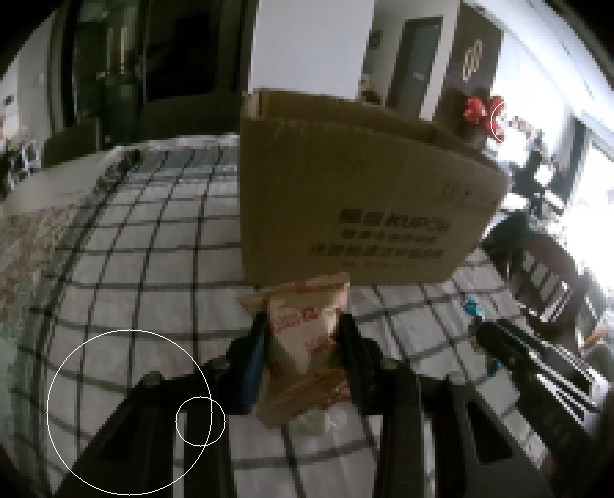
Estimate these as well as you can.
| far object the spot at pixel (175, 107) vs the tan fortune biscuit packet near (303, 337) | the spot at pixel (175, 107) |
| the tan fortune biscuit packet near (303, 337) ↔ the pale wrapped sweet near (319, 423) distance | 8.1 cm |
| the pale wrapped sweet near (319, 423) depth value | 13.1 cm |
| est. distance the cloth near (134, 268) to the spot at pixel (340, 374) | 22.8 cm |
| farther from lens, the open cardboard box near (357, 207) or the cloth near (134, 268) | the cloth |
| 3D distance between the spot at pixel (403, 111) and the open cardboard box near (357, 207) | 322.7 cm |
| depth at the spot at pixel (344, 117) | 22.7 cm |
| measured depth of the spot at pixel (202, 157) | 40.7 cm |
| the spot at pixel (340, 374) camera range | 10.6 cm |
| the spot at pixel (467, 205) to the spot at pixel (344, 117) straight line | 16.1 cm |
